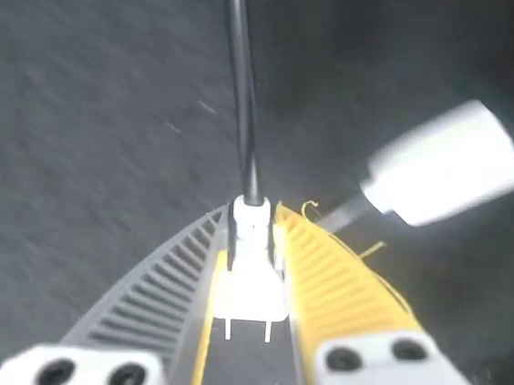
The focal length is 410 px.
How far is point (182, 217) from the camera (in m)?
0.18
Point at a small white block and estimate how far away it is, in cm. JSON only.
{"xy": [447, 177], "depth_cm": 15.5}
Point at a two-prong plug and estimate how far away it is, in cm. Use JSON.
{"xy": [251, 276], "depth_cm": 12.7}
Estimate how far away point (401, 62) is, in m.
0.14
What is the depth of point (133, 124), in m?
0.15
